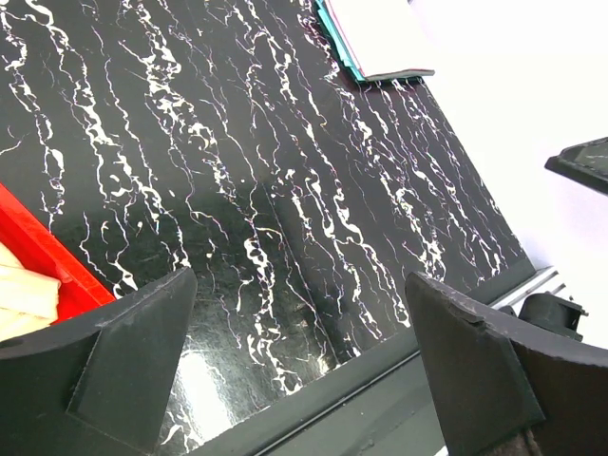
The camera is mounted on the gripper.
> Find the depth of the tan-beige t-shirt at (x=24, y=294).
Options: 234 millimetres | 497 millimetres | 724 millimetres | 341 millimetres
341 millimetres
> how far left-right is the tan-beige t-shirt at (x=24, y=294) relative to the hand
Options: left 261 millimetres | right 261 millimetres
left 261 millimetres
